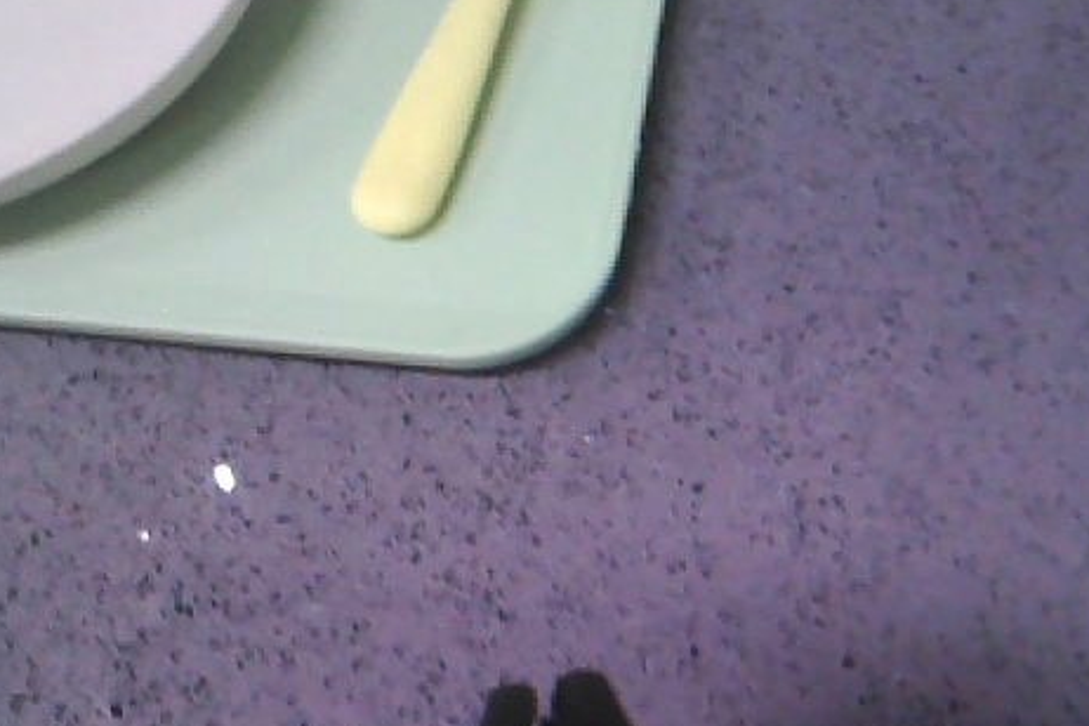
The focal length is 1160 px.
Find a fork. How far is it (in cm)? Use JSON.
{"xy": [406, 170], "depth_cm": 28.4}
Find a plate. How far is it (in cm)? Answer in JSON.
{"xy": [88, 17], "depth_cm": 31.9}
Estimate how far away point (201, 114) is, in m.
0.307
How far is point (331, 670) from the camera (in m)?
0.243
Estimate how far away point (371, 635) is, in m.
0.245
